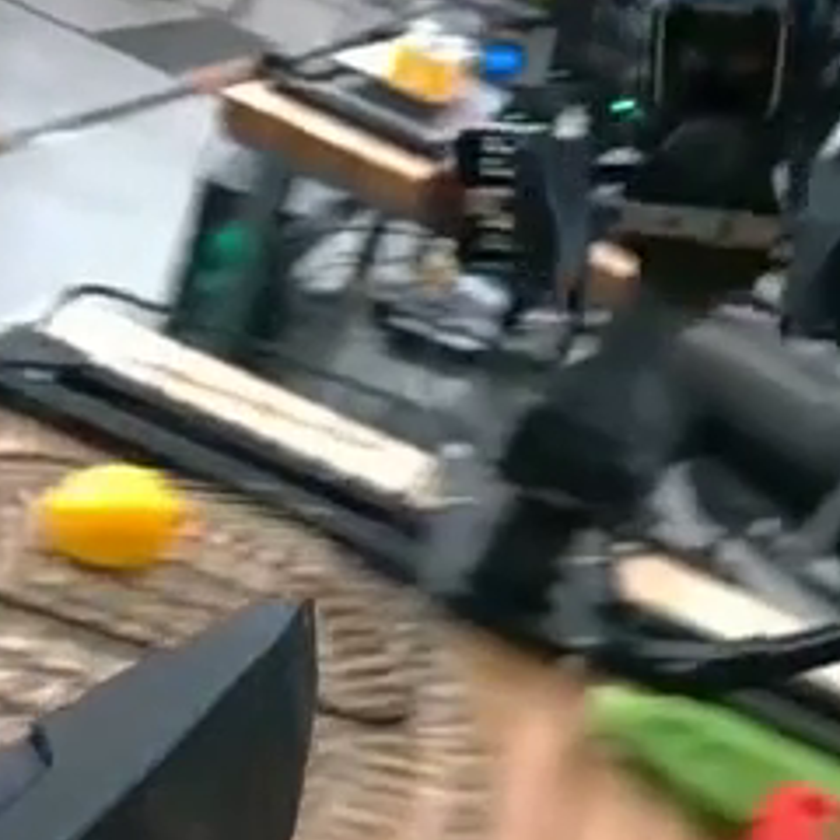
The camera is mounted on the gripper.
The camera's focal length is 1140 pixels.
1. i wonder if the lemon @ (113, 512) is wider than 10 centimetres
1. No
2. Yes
1.
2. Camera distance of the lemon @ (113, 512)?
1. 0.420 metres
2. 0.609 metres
2.
